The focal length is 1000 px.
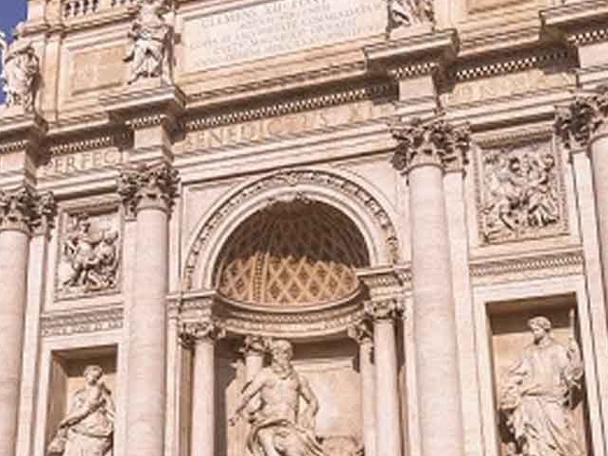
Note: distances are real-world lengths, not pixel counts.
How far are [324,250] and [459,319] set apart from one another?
4.49 meters

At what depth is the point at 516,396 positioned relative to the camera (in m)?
20.0

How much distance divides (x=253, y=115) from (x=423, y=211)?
5125 mm

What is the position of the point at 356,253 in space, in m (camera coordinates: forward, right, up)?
(23.01, 1.18, -0.59)

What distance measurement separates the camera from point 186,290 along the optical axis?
2247 centimetres

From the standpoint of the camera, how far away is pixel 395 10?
2251 centimetres

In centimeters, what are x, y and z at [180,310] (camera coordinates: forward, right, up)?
(2229, -280, -187)

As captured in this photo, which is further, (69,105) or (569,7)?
(69,105)

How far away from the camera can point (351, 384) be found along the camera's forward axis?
22.9 meters

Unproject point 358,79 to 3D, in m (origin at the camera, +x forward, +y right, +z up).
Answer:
(22.80, 1.22, 3.32)

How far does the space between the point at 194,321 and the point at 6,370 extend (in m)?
4.79

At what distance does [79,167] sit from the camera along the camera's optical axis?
25.0 metres

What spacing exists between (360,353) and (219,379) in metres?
3.36

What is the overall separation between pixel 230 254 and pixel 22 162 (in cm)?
604

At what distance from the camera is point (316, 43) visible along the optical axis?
78.8 ft

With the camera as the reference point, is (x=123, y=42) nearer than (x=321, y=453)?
No

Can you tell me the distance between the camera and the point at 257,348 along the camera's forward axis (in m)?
23.1

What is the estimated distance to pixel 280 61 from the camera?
948 inches

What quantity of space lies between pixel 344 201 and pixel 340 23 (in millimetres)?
4603

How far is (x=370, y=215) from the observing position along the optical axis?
21.9 meters
